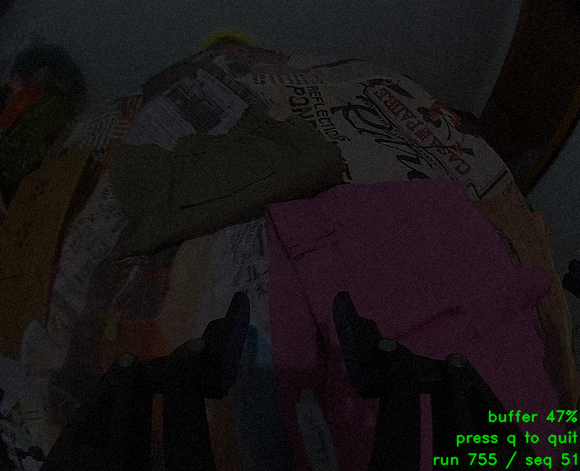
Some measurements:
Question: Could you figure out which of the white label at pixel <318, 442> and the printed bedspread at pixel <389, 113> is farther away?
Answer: the printed bedspread

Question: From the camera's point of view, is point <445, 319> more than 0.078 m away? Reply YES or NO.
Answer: YES

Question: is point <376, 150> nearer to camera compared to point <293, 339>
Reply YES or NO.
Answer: NO

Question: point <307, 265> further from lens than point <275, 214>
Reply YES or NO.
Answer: NO

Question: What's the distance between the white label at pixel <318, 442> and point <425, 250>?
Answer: 0.202 m

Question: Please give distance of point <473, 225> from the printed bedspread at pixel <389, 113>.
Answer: 0.283 m

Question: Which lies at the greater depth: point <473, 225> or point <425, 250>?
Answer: point <473, 225>

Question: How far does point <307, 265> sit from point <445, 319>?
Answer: 0.132 m

